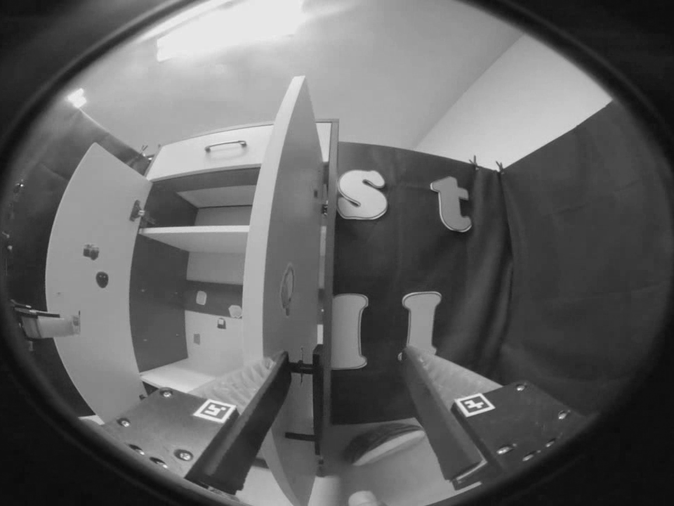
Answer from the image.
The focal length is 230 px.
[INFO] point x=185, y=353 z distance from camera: 57.4 cm
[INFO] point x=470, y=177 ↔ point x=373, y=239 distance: 60.7 cm
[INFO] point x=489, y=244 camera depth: 78.4 cm
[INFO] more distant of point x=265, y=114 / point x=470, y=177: point x=265, y=114
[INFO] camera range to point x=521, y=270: 70.4 cm
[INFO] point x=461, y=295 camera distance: 76.7 cm
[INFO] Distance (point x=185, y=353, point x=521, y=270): 132.6 cm
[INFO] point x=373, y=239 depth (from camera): 79.6 cm
